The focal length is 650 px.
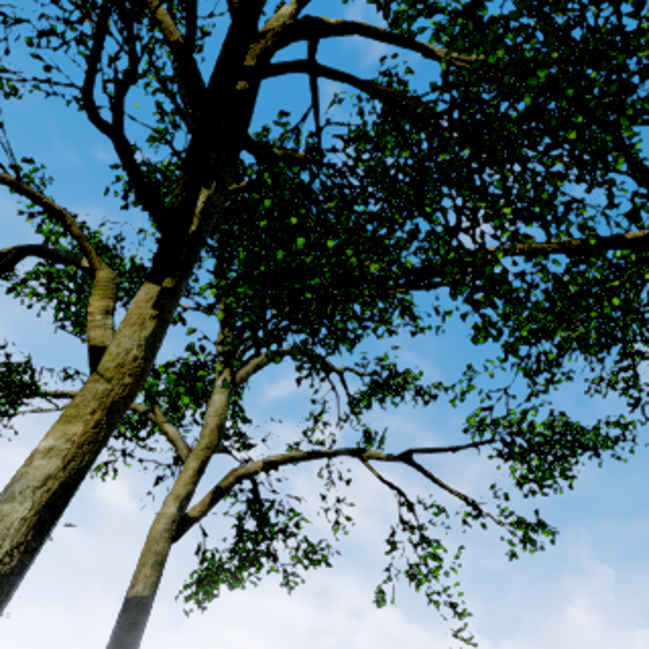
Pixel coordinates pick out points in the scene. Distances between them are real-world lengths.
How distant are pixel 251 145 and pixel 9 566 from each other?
26.4 ft

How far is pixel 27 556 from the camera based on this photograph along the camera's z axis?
640cm

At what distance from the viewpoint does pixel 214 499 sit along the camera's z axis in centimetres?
2280

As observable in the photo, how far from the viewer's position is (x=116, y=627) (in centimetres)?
1949

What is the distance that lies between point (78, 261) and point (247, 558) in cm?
2237

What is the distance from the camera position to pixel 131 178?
389 inches

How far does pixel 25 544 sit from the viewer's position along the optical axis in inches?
253

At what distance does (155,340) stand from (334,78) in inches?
174

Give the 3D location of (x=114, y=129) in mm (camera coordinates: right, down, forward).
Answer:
(-2893, -2636, 9629)

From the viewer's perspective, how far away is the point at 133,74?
874 cm

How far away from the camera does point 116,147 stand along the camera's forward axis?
9.75 meters

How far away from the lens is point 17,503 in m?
6.63

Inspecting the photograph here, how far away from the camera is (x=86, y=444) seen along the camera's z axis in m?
7.31

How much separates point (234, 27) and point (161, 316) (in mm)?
3772

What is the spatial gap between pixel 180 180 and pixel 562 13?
6.82 metres

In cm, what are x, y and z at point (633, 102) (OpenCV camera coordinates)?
(429, -299, 920)

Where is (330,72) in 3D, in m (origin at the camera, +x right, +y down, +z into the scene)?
(0.12, -3.42, 9.54)
